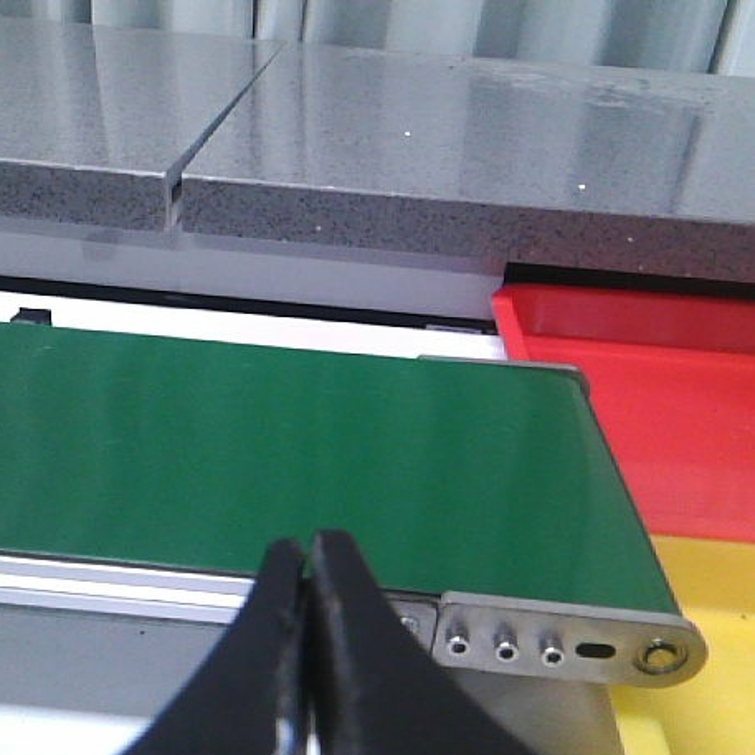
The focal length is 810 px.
1. How far must the end effector travel sideways and vertically to aim directly at the yellow tray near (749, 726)? (in millimeters)
157 mm to the right, then 151 mm down
2. What distance separates the yellow tray from the camera? (in millimeters)
296 mm
